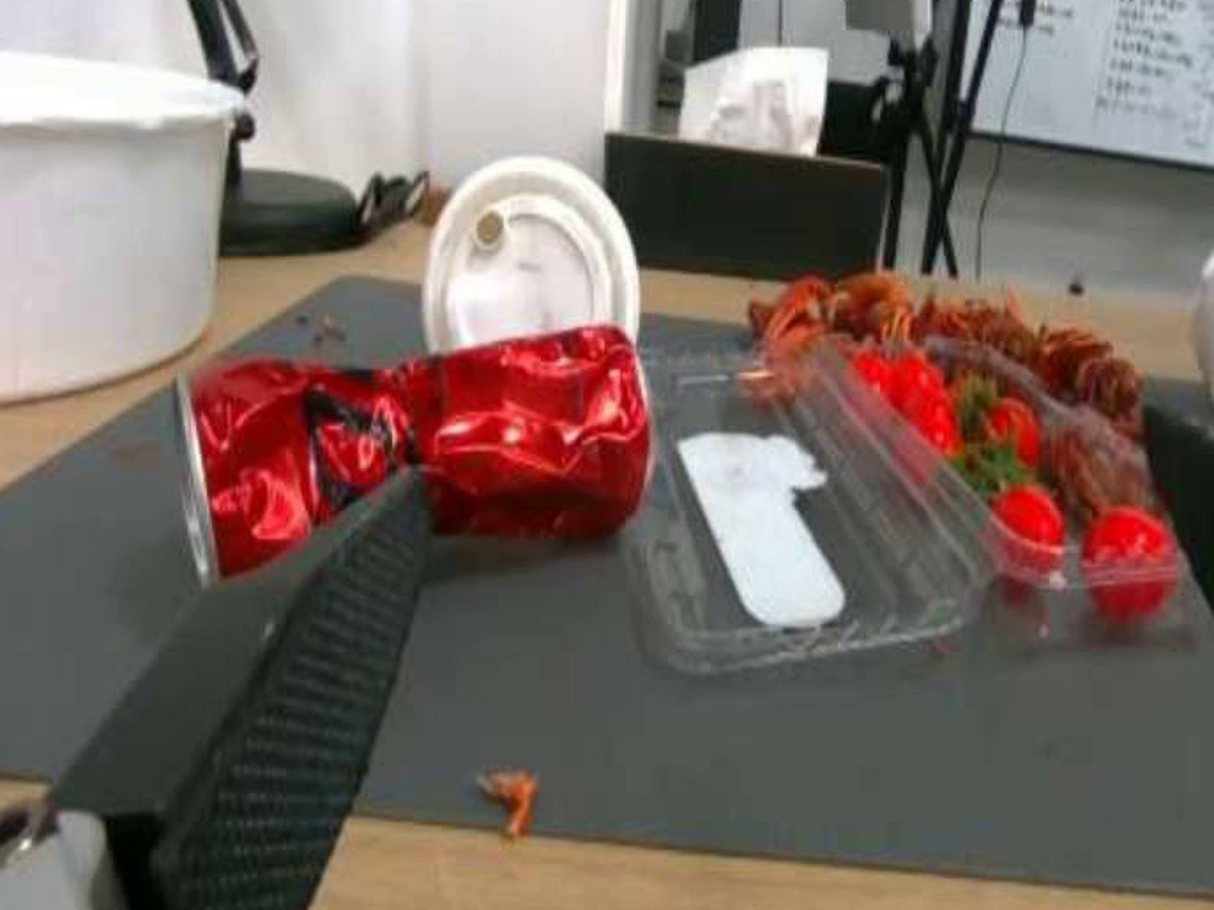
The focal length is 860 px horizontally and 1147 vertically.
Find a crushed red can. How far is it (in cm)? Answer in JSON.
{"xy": [525, 433], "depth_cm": 26.1}
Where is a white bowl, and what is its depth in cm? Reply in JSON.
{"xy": [41, 191], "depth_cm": 31.9}
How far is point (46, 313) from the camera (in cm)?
33.6
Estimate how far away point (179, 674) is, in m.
0.078
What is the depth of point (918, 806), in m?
0.201
